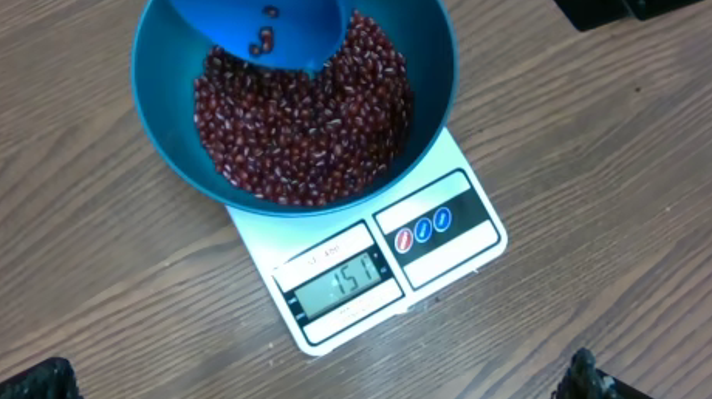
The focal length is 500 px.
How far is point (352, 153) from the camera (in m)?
0.299
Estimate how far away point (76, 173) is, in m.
0.351
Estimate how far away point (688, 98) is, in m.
0.364
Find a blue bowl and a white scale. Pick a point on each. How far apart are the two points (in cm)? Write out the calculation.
Blue bowl: at (407, 10), depth ≈ 29.2 cm
White scale: at (356, 262), depth ≈ 32.1 cm
Offset in the image plane ≈ 15.2 cm
Depth offset = 32.1 − 29.2 = 2.9 cm
Straight-line distance = √(offset in the image plane² + depth offset²) = √(15.2² + 2.9²) = 15.5 cm
